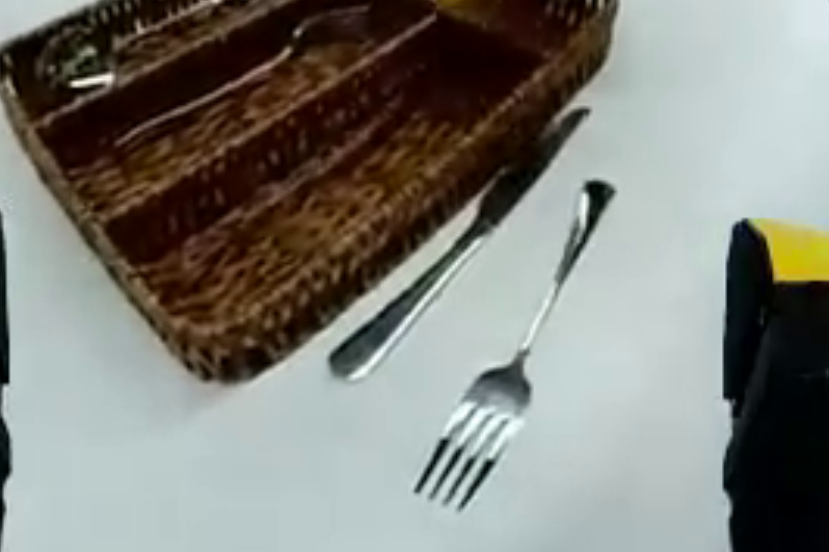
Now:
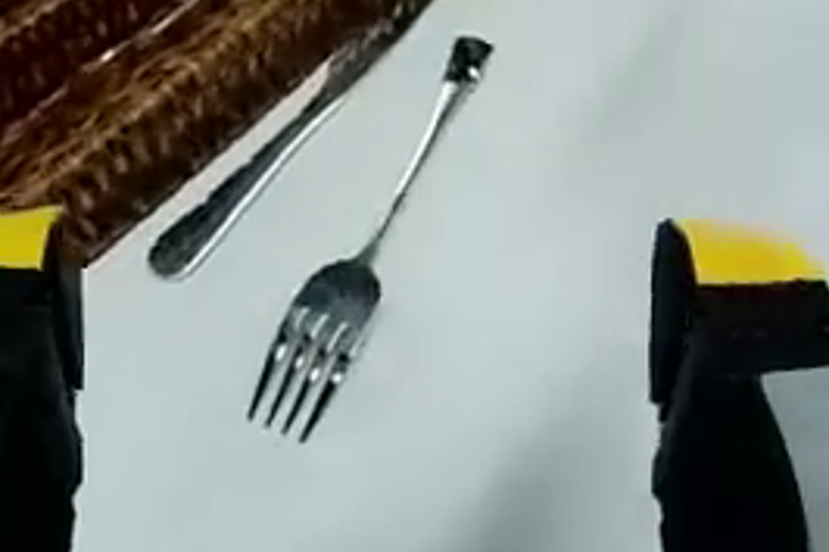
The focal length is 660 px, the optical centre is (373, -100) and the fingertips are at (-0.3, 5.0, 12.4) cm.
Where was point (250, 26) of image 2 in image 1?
[432, 174]
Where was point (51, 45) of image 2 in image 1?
[233, 172]
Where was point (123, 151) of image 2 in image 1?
[323, 277]
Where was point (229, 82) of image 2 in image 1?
[408, 219]
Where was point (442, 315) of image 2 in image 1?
[579, 407]
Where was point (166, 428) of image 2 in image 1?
[343, 502]
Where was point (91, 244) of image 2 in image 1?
[278, 349]
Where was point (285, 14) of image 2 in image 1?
[455, 163]
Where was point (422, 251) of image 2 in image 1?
[563, 356]
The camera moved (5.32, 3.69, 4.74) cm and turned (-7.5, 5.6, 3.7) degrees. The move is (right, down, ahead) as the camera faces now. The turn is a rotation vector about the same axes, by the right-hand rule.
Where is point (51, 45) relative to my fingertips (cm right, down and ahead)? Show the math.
Same point in image 1: (233, 172)
Lens distortion: too large to triangulate
Depth: about 27.0 cm
Right of the camera: about -14.7 cm
Down from the camera: about 6.6 cm
From the fingertips = (right, down, depth) - fingertips = (-14.7, 6.6, 27.0) - (-0.3, 5.0, 12.4) = (-14.4, 1.6, 14.6) cm
Would the fingertips close on that exact spot? no
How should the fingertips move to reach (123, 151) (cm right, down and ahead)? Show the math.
Same point in image 1: (323, 277)
Lens distortion: too large to triangulate
Depth: about 21.1 cm
Right of the camera: about -8.9 cm
Down from the camera: about 8.9 cm
From the fingertips = (right, down, depth) - fingertips = (-8.9, 8.9, 21.1) - (-0.3, 5.0, 12.4) = (-8.6, 3.9, 8.7) cm
Would the fingertips close on that exact spot? no
